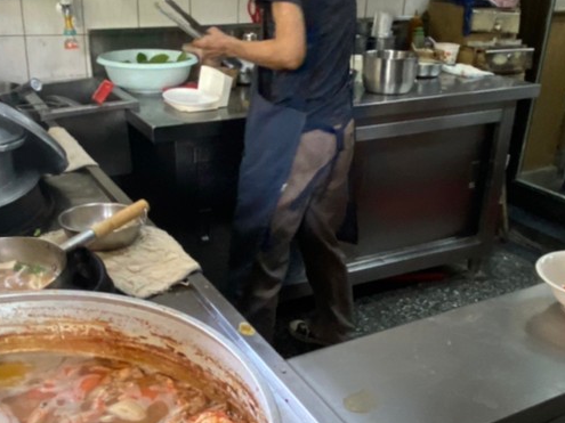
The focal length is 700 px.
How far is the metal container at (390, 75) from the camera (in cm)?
344.7
